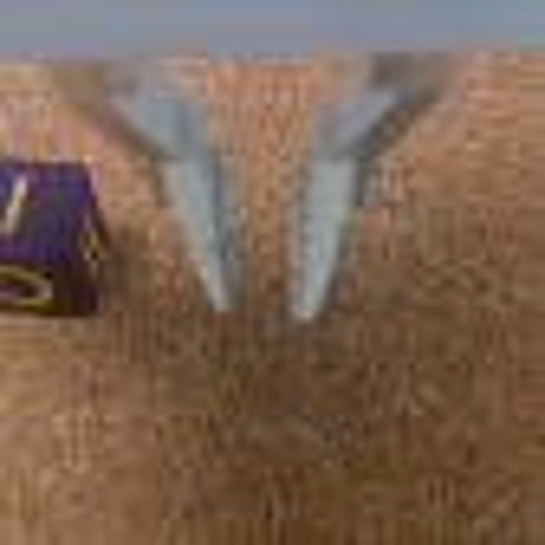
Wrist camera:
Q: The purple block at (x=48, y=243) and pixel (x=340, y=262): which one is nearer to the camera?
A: the purple block at (x=48, y=243)
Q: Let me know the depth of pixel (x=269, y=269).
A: 23.3 cm
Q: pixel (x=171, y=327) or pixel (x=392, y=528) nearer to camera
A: pixel (x=392, y=528)
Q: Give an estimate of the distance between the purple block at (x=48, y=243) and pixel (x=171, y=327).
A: 4.9 cm
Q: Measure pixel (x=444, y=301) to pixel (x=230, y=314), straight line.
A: 7.2 cm
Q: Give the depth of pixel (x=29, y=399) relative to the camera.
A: 20.7 cm
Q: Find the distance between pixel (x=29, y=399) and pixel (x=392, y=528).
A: 11.3 cm
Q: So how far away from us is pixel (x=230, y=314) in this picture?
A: 22.3 cm
